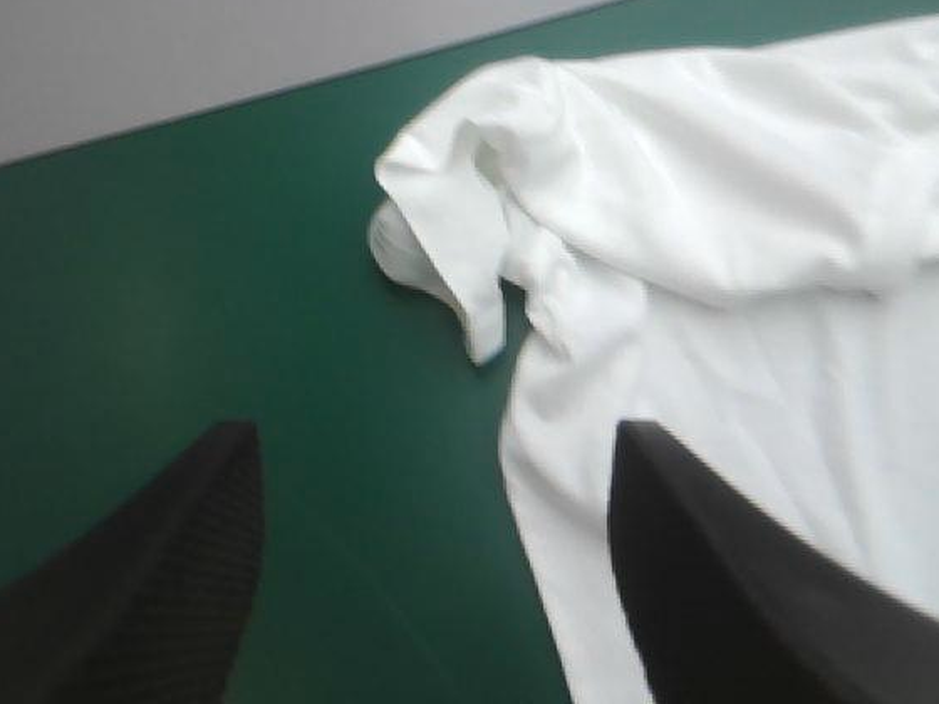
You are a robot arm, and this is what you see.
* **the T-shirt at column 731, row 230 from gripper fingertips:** 10.9 inches
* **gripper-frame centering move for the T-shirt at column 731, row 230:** 5.1 inches right; 1.7 inches down
